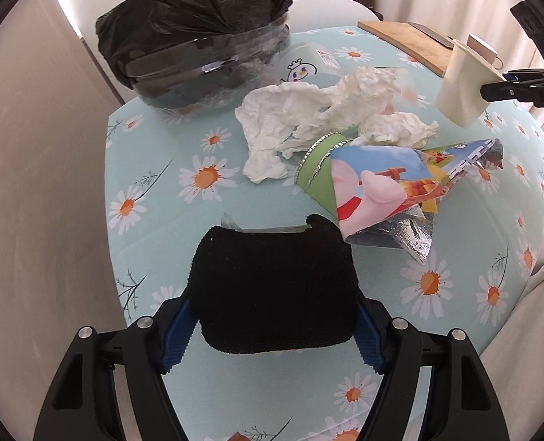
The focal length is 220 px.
the black bag near (196, 47) camera range ... 15.3 centimeters
the green foil-edged wrapper near (318, 166) camera range ... 17.9 centimeters
pixel (452, 214) camera range ... 17.7 centimeters
pixel (400, 143) camera range ... 16.9 centimeters
pixel (237, 203) camera range ... 20.6 centimeters
pixel (152, 139) camera range ... 26.0 centimeters
pixel (118, 114) observed depth ... 31.0 centimeters
depth reading for pixel (296, 144) ... 20.3 centimeters
